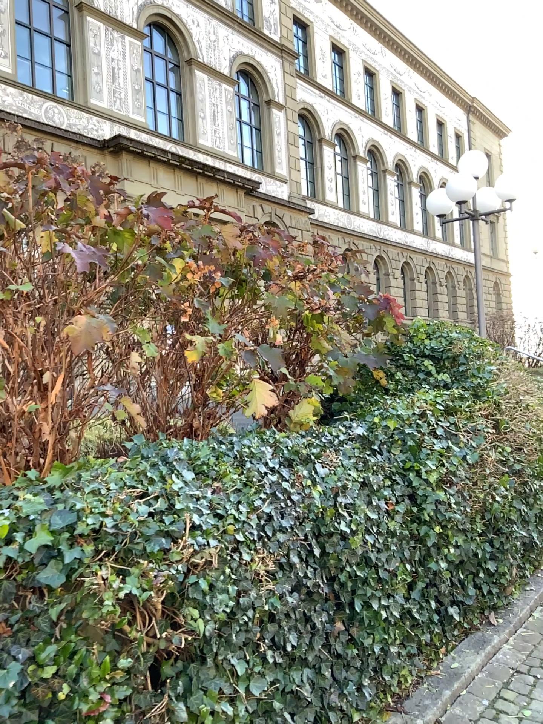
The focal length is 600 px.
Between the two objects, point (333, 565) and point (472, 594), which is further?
point (472, 594)

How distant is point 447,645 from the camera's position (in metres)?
3.30

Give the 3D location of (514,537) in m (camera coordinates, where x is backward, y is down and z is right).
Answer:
(-4.00, 1.22, 1.63)

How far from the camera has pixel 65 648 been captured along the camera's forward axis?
1600 millimetres

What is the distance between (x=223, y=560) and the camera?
6.60ft

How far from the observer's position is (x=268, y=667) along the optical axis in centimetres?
212

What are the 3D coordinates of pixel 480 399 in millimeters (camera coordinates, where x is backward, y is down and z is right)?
(-4164, 310, 1458)

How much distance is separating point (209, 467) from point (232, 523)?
32 cm

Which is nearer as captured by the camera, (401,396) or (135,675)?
(135,675)

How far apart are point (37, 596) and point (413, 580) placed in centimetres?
202

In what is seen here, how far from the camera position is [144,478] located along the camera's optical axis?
212 centimetres

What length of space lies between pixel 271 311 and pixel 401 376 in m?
1.51

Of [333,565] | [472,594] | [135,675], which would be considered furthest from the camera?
[472,594]

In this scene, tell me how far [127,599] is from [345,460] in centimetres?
150

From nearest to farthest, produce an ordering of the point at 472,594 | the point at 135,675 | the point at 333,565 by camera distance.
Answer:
the point at 135,675 < the point at 333,565 < the point at 472,594

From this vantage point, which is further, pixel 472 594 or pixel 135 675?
pixel 472 594

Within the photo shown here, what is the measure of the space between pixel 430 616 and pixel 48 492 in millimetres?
2159

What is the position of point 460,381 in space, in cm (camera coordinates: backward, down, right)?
(-428, 20, 136)

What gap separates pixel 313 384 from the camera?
3.46 m

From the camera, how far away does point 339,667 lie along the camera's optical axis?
252 cm

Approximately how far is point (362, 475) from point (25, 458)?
1.57 meters

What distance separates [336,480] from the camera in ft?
9.14

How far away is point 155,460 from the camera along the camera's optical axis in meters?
2.28
